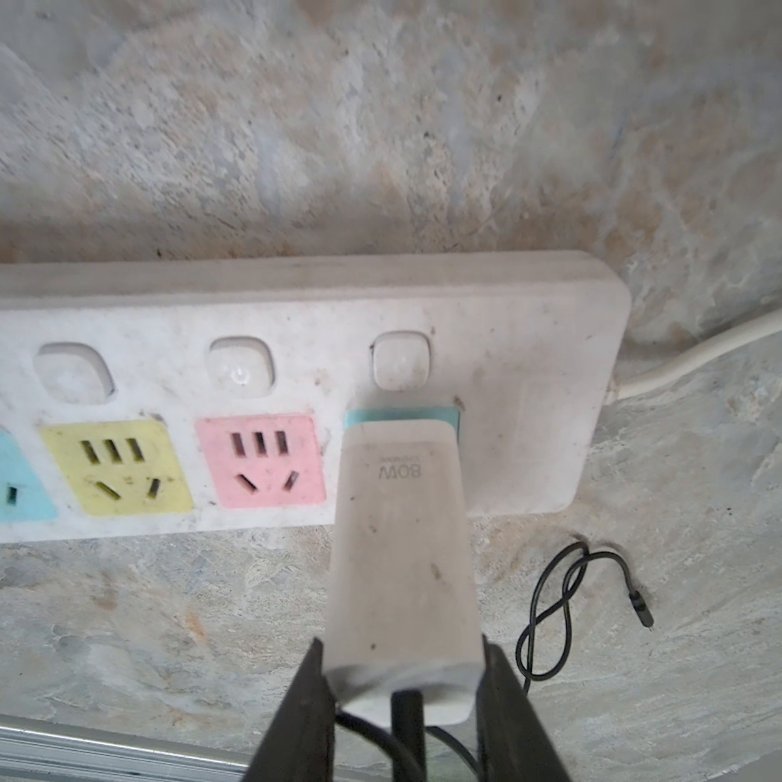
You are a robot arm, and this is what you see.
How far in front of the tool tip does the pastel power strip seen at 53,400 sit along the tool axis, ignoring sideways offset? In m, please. 0.04m
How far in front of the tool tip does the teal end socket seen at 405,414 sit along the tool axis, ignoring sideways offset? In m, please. 0.05m
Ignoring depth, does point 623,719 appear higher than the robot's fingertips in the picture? No
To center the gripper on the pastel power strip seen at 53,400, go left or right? Left
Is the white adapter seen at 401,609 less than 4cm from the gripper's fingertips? Yes
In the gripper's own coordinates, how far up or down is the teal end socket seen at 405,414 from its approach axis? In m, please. Up 0.03m
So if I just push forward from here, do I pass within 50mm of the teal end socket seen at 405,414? Yes
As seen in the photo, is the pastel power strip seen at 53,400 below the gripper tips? No
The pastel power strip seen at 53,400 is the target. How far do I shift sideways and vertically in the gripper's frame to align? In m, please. Left 0.09m and up 0.04m
